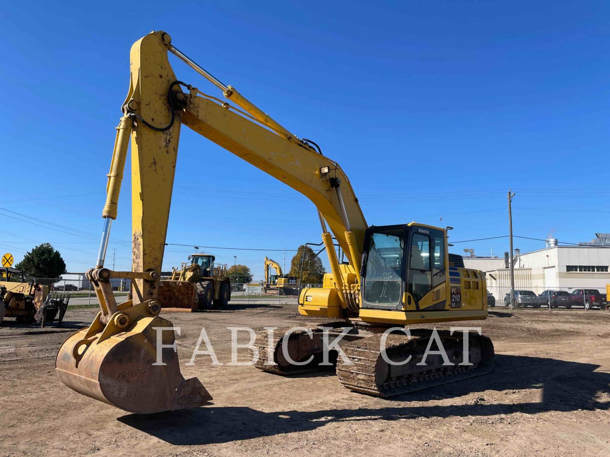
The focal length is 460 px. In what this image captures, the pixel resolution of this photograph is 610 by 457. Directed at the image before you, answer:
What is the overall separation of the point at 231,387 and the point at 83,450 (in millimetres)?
3258

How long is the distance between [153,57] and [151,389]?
4.15 m

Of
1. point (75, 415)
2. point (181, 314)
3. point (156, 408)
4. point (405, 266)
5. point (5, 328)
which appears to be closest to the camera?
point (156, 408)

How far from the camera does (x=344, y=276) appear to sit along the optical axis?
30.5ft

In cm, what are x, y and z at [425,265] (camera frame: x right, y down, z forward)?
(223, 69, 856)

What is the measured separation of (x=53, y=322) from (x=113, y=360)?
14757 mm

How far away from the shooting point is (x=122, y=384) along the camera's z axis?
4.95m

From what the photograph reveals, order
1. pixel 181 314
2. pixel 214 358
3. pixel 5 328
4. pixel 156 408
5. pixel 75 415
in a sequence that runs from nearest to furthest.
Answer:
pixel 156 408 < pixel 75 415 < pixel 214 358 < pixel 5 328 < pixel 181 314

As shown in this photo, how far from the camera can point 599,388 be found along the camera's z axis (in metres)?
8.58

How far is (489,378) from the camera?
31.2 ft

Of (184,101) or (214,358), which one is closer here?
(184,101)

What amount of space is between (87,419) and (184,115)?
4247mm

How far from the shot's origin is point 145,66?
5953mm

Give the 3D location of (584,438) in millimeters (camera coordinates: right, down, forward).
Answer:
(3479, 2615, 5766)

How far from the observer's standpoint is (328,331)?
951 cm

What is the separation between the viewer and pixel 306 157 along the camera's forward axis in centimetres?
839

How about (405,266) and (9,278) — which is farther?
(9,278)

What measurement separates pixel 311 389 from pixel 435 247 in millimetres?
3518

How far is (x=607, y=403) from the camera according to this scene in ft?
24.7

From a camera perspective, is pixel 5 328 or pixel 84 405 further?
pixel 5 328

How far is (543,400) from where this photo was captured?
7578 millimetres

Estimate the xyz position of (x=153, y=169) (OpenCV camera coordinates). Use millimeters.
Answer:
(-1920, -744, 5879)

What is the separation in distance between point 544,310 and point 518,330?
42.2 ft
